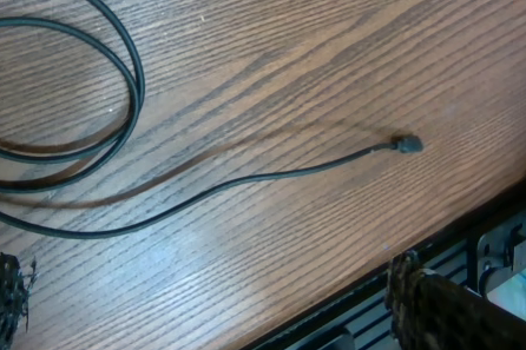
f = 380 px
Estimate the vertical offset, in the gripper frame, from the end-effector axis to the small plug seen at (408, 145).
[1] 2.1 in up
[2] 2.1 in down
2
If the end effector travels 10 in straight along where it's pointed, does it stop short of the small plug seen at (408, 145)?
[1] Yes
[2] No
2
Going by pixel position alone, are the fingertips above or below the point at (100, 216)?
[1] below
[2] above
1
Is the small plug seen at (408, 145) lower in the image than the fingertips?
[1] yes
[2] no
2
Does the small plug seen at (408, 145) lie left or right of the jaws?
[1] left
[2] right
2
